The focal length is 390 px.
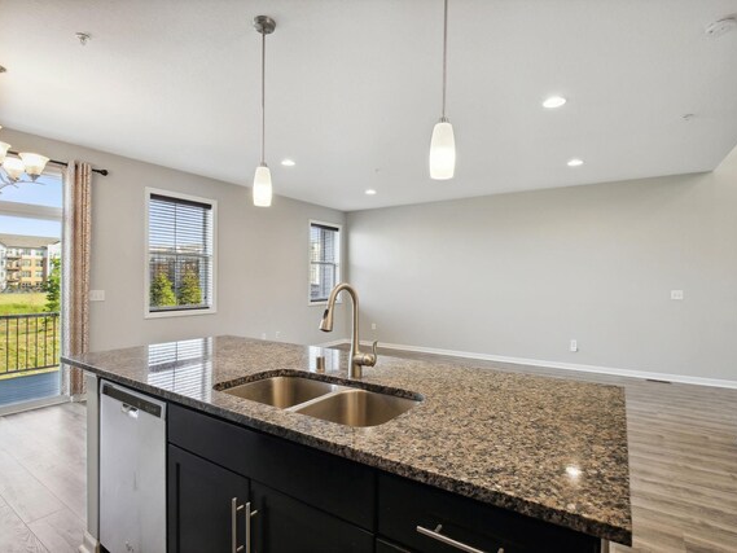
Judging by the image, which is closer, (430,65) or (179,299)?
(430,65)

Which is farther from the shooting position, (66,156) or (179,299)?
(179,299)

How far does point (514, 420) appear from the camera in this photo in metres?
1.16

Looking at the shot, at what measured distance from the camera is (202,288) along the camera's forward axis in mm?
5297

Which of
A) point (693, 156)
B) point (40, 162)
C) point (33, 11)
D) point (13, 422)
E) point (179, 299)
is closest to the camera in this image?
point (33, 11)

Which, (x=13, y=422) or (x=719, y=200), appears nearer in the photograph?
(x=13, y=422)

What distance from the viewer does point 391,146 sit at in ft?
13.2

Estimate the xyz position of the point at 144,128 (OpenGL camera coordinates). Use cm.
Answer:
(-206, 136, -357)

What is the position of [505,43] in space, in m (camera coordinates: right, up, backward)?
(0.80, 1.35, -2.24)

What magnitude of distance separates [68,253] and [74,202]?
0.52 m

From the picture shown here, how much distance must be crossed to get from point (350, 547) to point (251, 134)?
3568 millimetres

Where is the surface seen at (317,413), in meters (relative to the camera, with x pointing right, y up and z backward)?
(-0.20, -0.53, -1.50)

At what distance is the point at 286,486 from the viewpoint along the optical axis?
1123mm

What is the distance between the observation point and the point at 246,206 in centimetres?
581

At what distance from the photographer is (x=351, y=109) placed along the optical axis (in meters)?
3.16

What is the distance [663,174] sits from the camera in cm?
492

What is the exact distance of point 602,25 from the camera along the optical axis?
2070 mm

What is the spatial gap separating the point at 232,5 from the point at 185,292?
3909 millimetres

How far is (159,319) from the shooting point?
4739mm

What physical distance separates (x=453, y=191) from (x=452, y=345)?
255 cm

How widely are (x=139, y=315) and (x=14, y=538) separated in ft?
9.24

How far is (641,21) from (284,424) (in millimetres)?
2597

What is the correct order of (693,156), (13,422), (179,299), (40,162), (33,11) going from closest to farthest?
(33,11) < (40,162) < (13,422) < (693,156) < (179,299)
